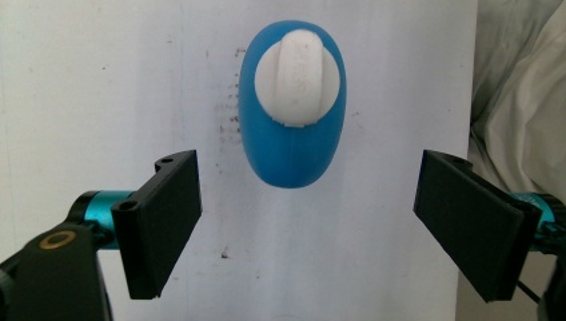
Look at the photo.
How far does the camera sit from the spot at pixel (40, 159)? It's 29.5cm away.
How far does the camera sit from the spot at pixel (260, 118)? It's 12.7cm away.
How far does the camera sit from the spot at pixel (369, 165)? It's 30.5cm away.
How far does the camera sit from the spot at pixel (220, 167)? It's 30.1cm away.
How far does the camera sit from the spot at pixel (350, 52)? It's 29.6cm away.
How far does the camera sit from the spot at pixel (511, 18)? It's 40.8cm away.
